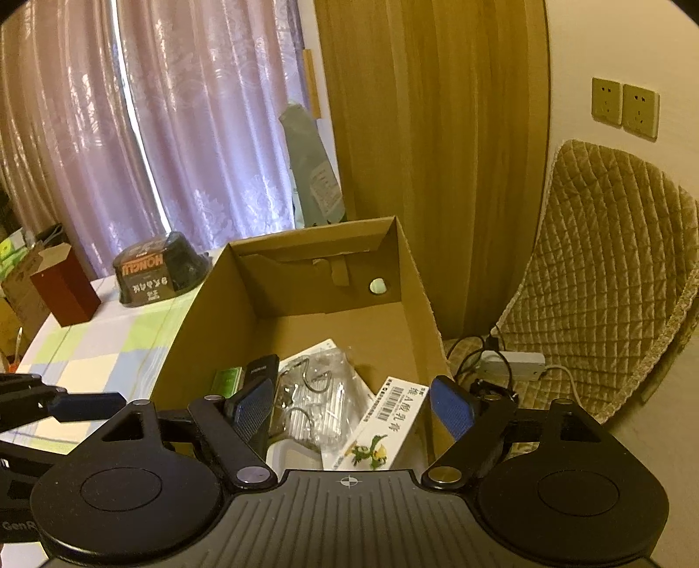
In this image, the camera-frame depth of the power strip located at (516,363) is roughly 63.8 centimetres.
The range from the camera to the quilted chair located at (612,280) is 42.9 centimetres.
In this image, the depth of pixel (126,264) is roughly 49.3 centimetres.
